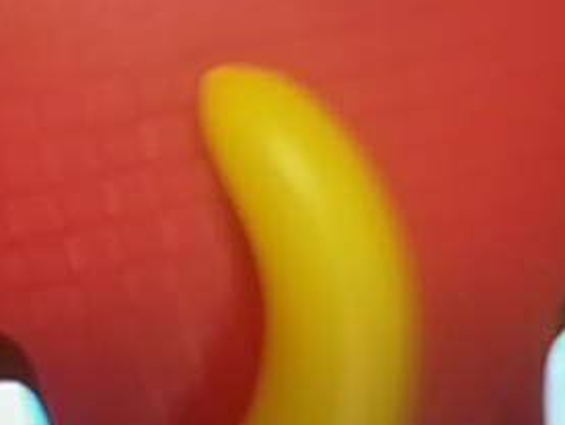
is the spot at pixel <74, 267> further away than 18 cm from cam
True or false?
false
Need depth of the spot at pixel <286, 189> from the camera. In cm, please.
Along the camera's viewing axis, the spot at pixel <286, 189> is 10.3 cm out.
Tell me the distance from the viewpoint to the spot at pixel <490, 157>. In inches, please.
The spot at pixel <490, 157> appears at a camera distance of 5.0 in.
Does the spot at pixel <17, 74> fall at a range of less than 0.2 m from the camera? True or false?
true
